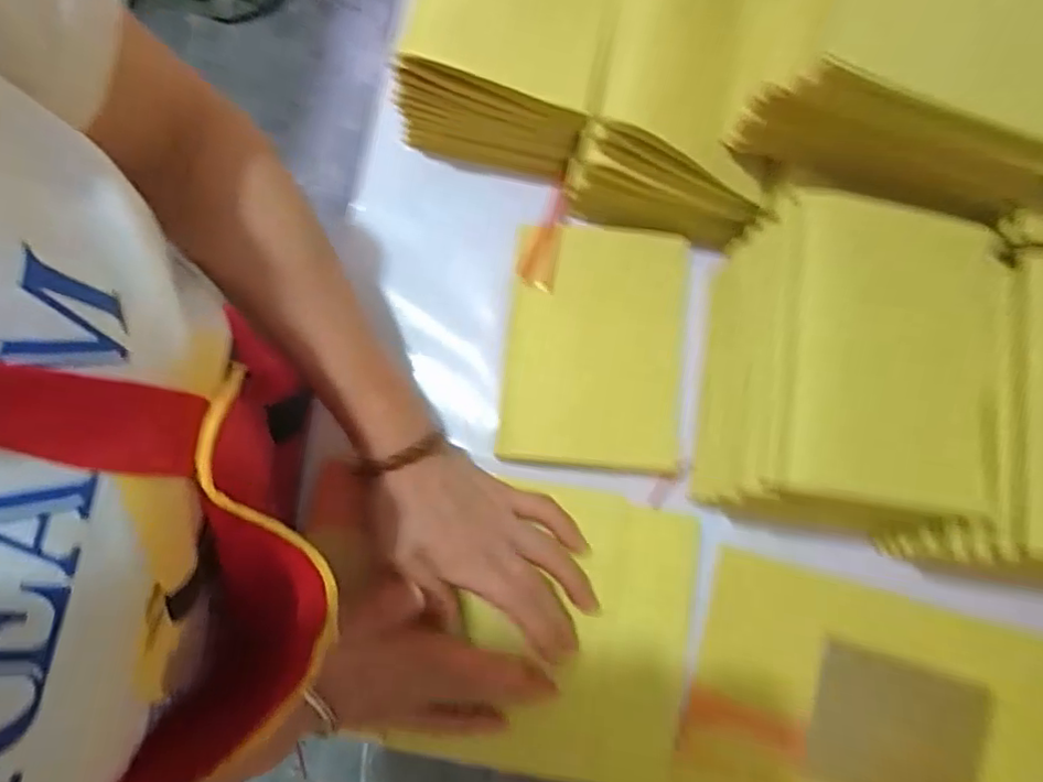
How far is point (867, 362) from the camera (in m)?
0.330
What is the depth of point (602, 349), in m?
0.416
